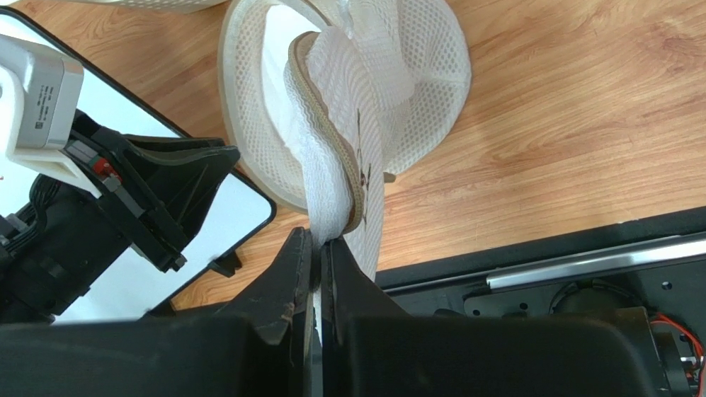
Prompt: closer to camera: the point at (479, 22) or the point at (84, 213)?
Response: Pretty sure it's the point at (84, 213).

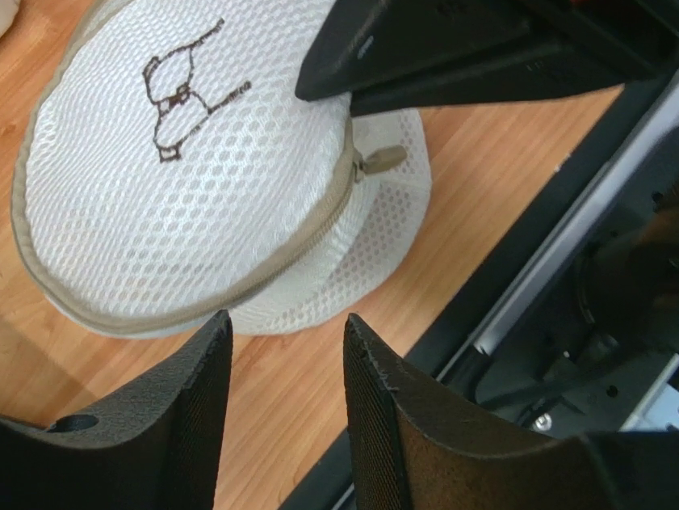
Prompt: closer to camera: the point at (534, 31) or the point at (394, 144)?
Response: Pretty sure it's the point at (534, 31).

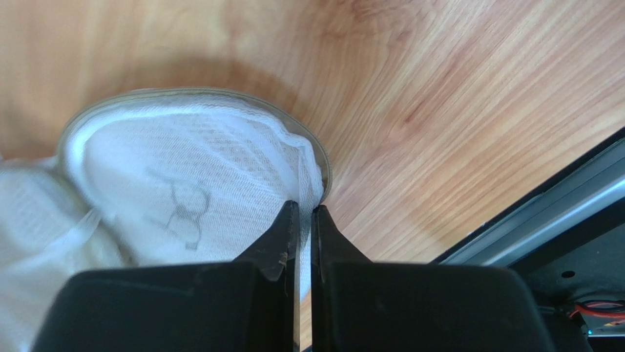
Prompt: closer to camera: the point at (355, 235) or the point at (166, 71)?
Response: Pretty sure it's the point at (166, 71).

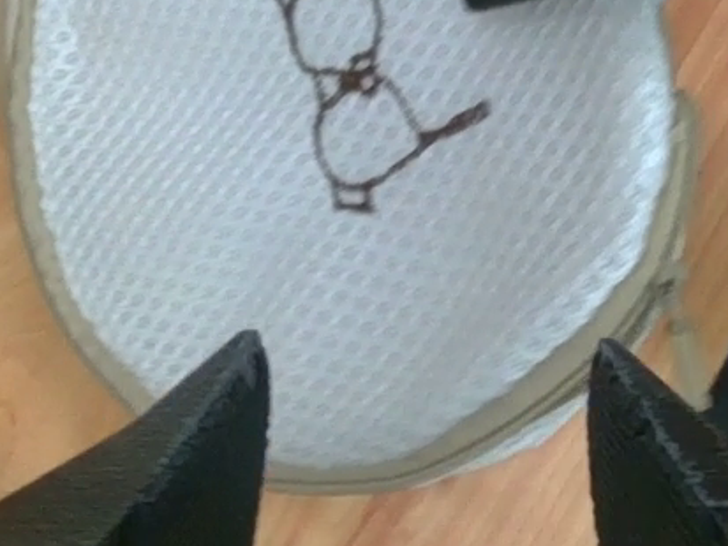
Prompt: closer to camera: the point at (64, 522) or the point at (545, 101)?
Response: Pretty sure it's the point at (64, 522).

